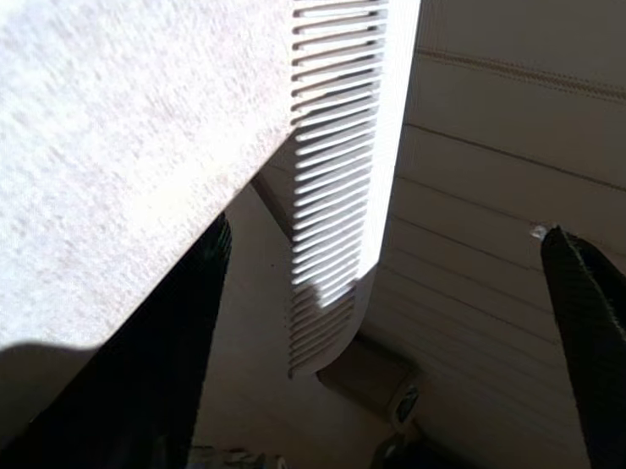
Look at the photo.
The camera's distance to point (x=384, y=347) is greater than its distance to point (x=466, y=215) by six hundred sixty-nine millimetres.
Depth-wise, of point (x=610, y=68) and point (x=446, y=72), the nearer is point (x=610, y=68).
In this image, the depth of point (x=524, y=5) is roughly four hundred twenty-three millimetres.
